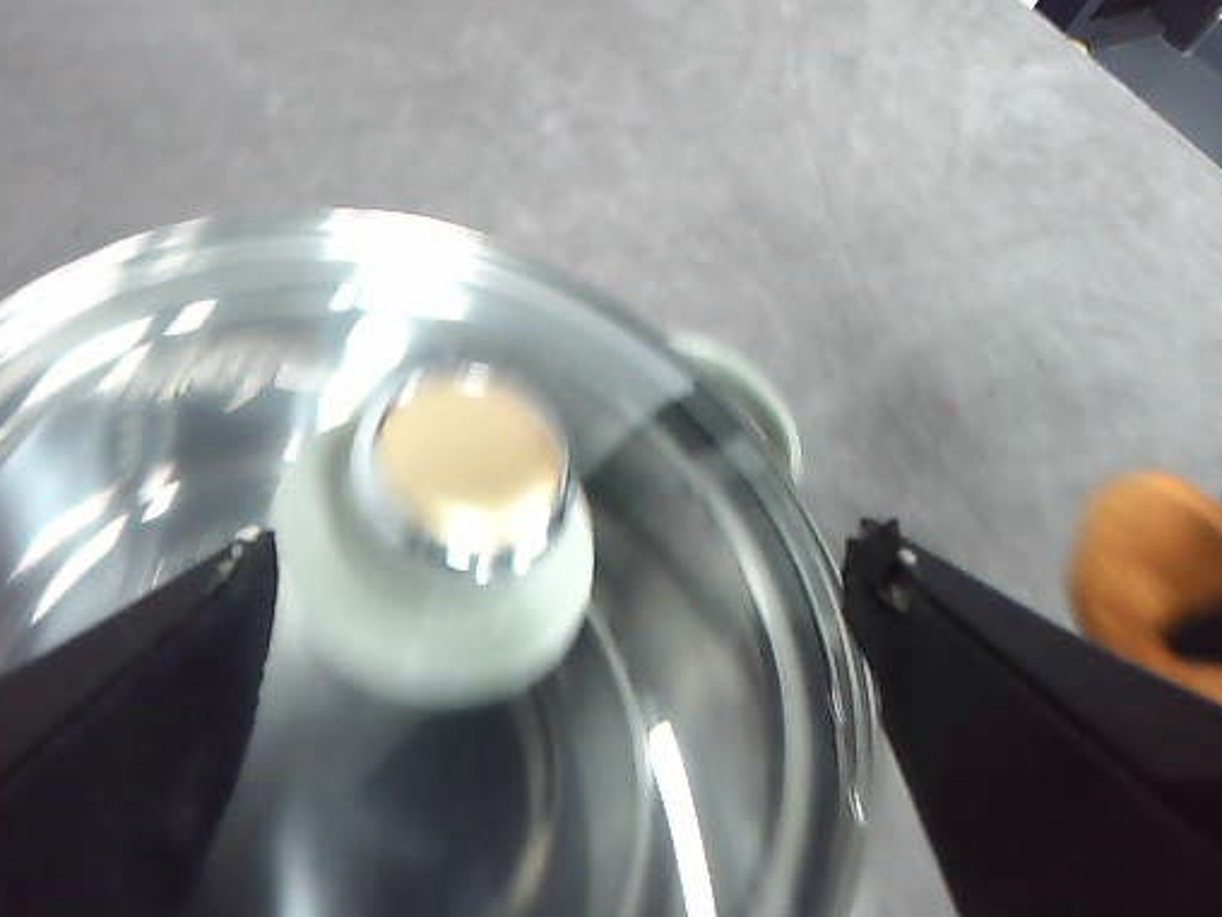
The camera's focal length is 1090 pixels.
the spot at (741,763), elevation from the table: 98 mm
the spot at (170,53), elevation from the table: 0 mm
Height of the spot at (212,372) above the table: 114 mm
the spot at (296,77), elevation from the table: 0 mm
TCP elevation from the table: 255 mm
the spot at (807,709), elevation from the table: 126 mm
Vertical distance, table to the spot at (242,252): 137 mm
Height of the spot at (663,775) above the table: 53 mm
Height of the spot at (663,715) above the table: 56 mm
